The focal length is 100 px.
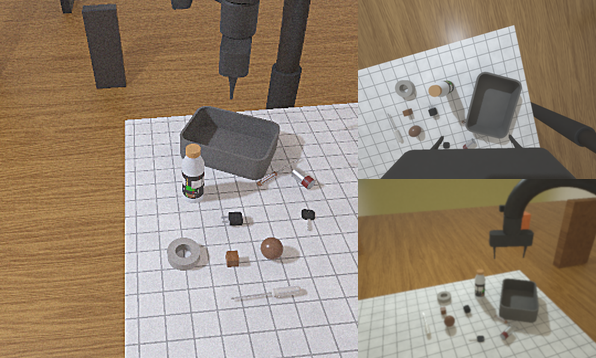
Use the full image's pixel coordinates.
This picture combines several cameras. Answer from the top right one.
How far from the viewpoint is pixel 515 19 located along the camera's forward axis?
3.499 ft

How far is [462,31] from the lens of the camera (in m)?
1.065

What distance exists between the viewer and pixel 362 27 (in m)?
1.036

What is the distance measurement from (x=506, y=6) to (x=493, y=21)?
0.663 feet

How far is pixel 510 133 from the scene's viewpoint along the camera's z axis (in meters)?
0.406

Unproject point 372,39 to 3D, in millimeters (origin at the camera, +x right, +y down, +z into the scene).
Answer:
(-1148, -541, 1051)

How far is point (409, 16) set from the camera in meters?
1.036

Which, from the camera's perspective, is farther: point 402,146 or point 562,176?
point 402,146

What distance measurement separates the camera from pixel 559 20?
42.45 inches

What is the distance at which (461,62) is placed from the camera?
14.56 inches

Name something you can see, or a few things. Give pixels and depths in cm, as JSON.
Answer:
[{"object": "battery", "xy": [469, 144], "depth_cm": 38.2}, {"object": "block", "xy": [407, 112], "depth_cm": 36.4}, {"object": "bin", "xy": [493, 105], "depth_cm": 38.8}, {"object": "key", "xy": [445, 145], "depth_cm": 40.2}, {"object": "bottle", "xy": [441, 89], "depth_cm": 25.4}, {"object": "screwdriver", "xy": [464, 124], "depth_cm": 38.4}]

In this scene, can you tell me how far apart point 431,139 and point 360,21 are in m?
1.541

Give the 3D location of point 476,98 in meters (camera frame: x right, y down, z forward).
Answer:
(-0.002, 0.038, 0.384)

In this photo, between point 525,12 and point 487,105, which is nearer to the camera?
point 487,105

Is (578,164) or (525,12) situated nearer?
(525,12)

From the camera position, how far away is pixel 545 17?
1072mm

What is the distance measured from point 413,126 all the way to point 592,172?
87.89 inches

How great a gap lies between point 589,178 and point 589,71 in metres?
1.435
